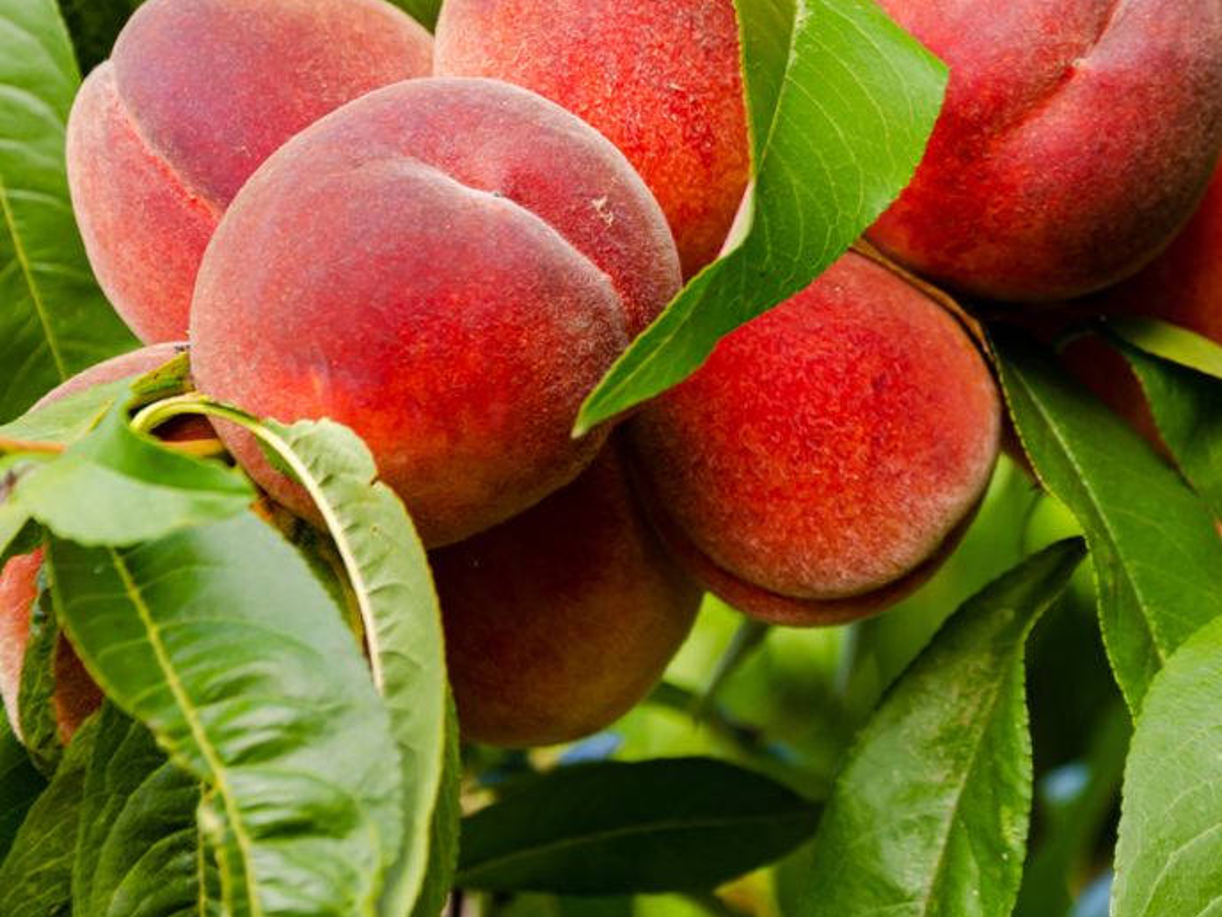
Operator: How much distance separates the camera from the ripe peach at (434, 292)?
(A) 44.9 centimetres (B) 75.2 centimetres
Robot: A
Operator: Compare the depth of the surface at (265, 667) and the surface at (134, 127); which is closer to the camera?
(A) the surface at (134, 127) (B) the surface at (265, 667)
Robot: B
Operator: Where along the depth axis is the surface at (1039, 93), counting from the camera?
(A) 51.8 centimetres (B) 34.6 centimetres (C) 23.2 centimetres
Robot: A
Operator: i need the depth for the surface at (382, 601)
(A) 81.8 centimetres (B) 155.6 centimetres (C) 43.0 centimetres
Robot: C
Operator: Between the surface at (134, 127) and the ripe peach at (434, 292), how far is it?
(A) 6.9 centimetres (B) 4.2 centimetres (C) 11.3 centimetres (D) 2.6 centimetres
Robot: A
